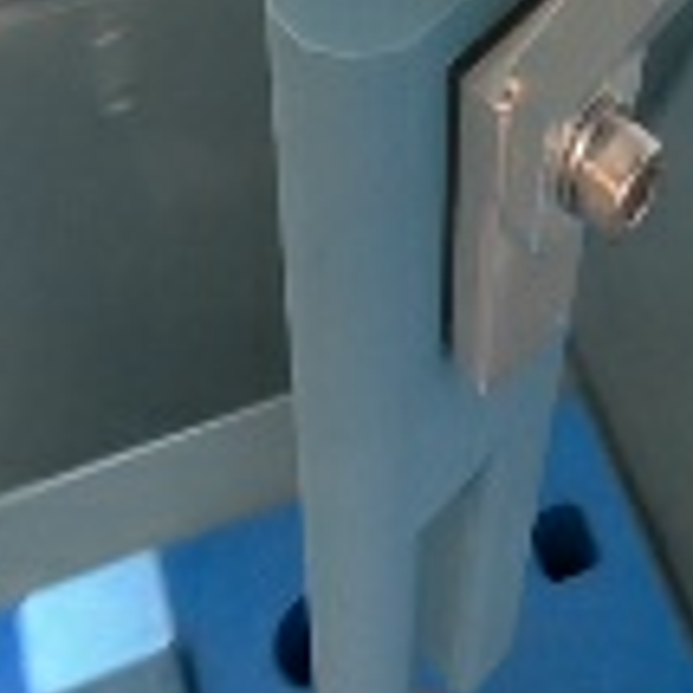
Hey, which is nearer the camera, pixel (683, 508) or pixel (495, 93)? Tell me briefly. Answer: Closer: pixel (495, 93)
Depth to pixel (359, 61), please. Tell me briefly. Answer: About 11.0 cm from the camera.
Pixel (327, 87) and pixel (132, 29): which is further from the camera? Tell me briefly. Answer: I think pixel (132, 29).
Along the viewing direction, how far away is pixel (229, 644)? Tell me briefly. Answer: The depth is 33.8 cm.
